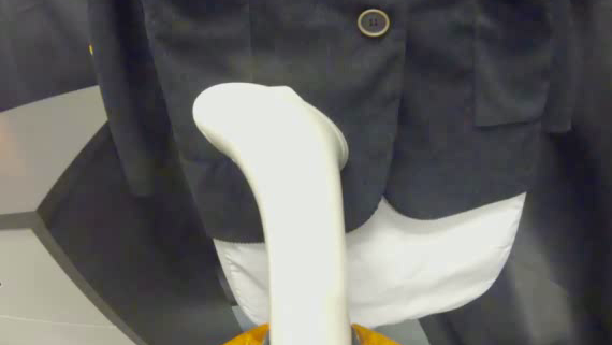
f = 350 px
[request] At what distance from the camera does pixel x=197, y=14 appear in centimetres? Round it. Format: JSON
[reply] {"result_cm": 19}
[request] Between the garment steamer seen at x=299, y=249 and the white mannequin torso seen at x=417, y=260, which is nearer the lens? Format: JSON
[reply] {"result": "garment steamer"}
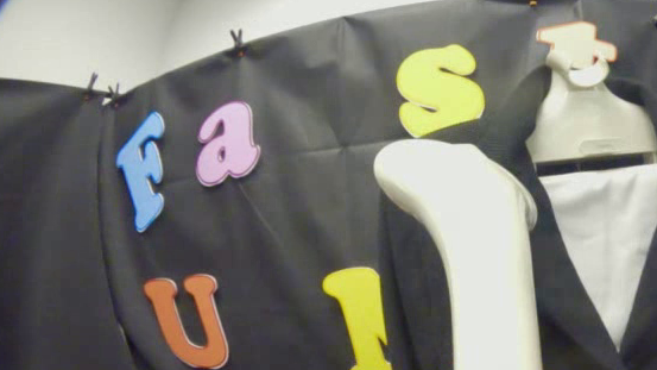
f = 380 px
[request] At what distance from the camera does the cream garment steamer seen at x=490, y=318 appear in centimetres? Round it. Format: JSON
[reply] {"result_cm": 11}
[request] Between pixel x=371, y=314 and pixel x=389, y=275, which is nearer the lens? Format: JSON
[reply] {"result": "pixel x=389, y=275"}
